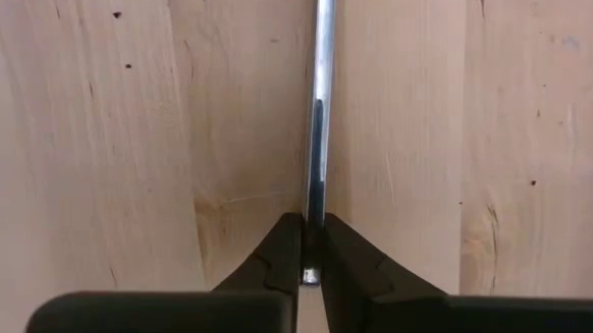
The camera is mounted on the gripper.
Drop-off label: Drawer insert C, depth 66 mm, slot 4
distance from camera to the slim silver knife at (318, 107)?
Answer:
9.4cm
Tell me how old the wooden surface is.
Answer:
Can't tell from the photo
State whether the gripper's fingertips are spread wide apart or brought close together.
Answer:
The fingertips are brought close together.
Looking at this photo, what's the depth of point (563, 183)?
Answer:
11.5cm
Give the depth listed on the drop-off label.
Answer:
The listed depth is 66 mm.
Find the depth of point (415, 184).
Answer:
10.4cm
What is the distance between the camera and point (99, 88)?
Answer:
8.3cm
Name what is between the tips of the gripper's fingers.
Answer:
A slim, shiny silver utensil
